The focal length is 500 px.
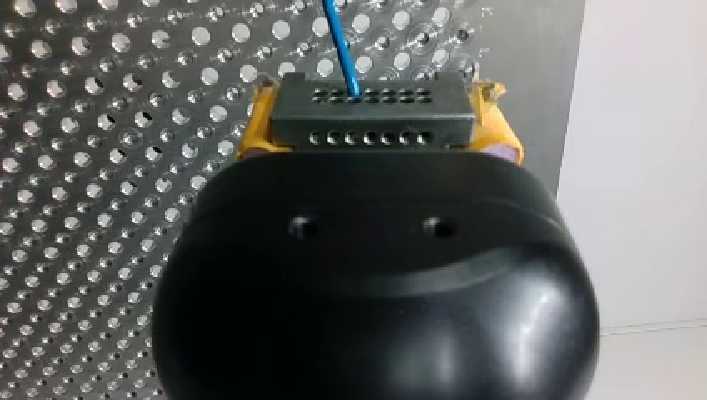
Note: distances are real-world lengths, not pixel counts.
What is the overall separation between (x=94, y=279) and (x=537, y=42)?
281 millimetres

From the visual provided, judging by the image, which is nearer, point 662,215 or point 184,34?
point 184,34

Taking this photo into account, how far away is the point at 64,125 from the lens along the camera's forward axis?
0.262m

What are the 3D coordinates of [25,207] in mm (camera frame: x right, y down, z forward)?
(-181, 1, 277)

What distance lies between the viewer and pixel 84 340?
313mm

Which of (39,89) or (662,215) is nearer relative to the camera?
(39,89)

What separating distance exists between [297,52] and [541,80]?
0.128 meters

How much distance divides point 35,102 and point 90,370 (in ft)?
0.566

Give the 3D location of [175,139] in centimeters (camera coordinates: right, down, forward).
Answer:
(-9.4, -3.5, 26.6)

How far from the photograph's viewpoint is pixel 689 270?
0.577 meters

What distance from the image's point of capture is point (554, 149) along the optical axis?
0.917 feet

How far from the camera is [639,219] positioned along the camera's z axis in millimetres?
549

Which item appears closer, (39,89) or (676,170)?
(39,89)

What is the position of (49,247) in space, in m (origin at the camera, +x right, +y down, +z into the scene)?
(-0.174, 0.024, 0.288)

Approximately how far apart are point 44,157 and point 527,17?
263mm

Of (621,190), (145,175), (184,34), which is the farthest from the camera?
(621,190)

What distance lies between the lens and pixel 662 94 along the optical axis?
0.500 m

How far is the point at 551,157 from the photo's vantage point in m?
0.281

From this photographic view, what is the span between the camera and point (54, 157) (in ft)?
0.877

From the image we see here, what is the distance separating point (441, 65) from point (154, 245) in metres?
0.190

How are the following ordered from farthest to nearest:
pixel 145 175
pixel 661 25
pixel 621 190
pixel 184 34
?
pixel 621 190
pixel 661 25
pixel 145 175
pixel 184 34

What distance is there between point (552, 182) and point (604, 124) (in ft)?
0.882

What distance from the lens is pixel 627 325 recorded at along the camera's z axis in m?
0.594
